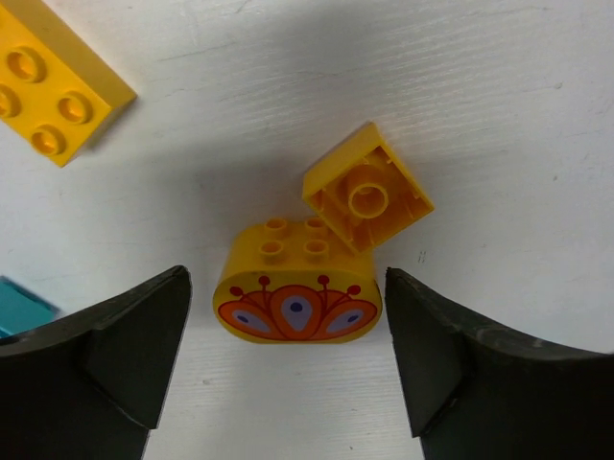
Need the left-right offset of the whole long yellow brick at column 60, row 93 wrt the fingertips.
Left: 0.07m.
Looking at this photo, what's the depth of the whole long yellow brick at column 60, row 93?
0.11m.
